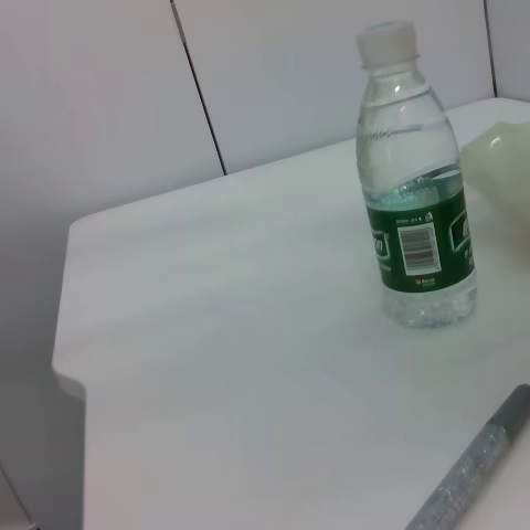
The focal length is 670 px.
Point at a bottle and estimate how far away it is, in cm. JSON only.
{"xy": [405, 142], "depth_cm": 36.5}
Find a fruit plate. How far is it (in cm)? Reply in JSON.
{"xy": [513, 162], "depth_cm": 57.6}
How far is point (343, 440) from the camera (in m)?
0.331
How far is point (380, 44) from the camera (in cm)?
35.1
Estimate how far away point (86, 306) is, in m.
0.556
